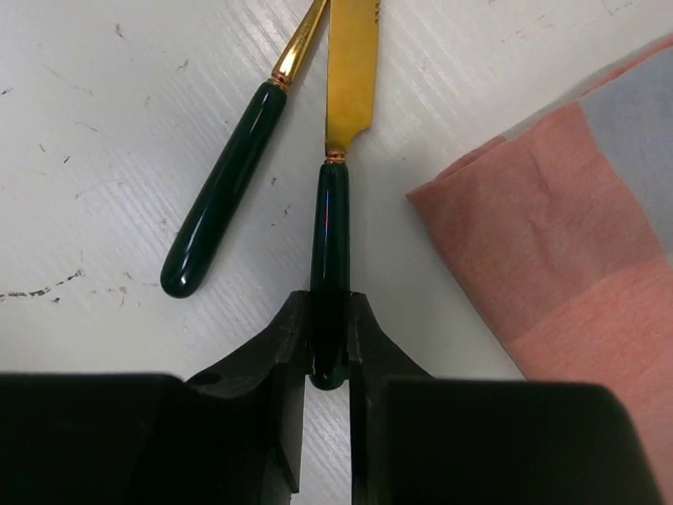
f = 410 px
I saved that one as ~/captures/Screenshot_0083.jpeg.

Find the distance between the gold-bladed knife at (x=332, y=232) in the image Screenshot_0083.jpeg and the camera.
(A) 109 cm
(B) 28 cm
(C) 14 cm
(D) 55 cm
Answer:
C
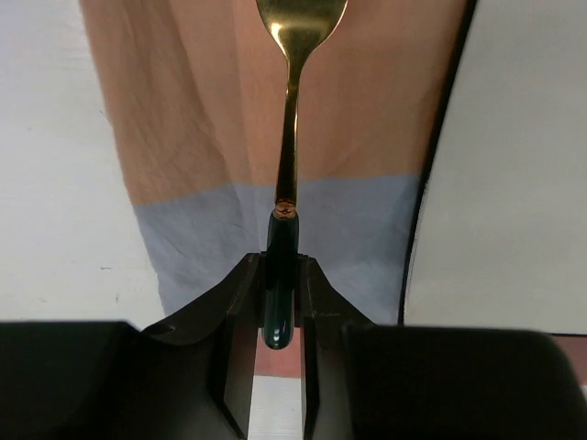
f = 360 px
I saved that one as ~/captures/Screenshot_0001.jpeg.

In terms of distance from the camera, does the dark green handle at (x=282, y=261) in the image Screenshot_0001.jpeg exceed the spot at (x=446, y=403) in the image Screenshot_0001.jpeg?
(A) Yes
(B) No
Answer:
A
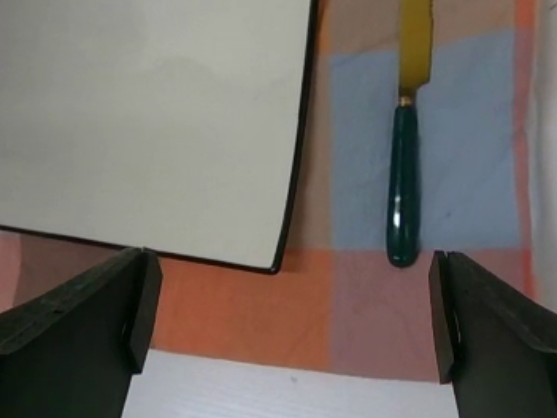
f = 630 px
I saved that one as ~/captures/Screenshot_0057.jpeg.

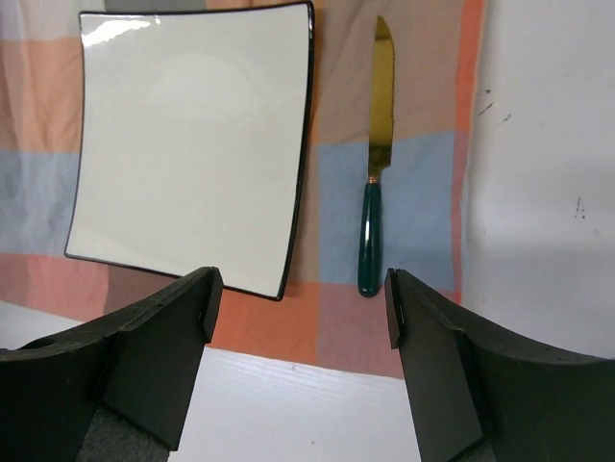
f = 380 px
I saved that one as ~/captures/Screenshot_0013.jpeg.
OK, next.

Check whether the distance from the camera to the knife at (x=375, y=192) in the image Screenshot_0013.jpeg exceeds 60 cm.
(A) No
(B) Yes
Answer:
A
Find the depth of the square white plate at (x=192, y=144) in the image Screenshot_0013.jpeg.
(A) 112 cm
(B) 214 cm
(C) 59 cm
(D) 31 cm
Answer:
D
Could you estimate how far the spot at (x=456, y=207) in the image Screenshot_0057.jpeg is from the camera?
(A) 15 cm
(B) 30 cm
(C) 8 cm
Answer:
B
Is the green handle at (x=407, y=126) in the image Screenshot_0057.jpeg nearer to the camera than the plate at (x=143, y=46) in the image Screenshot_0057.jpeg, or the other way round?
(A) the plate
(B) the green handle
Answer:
B
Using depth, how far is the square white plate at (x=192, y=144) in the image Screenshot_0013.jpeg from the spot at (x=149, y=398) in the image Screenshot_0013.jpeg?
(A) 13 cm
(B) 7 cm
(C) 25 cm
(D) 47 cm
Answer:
C
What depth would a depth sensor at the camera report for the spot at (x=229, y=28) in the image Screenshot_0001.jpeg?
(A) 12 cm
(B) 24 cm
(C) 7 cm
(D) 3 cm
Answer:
A
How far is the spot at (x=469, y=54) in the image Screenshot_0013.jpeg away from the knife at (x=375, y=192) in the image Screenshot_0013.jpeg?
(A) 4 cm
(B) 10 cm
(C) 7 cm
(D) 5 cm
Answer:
B
